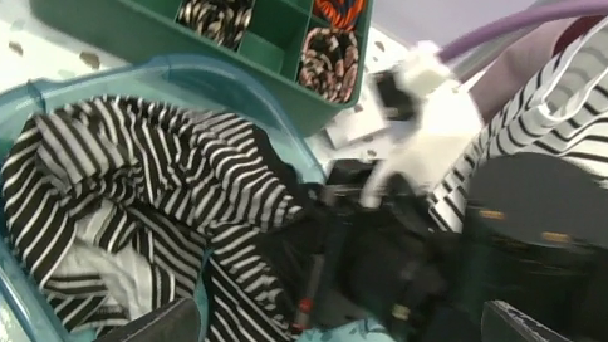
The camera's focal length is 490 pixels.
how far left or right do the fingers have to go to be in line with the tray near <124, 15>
19cm to the left

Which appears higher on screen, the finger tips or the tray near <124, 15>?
the tray near <124, 15>

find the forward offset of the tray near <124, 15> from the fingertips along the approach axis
33cm

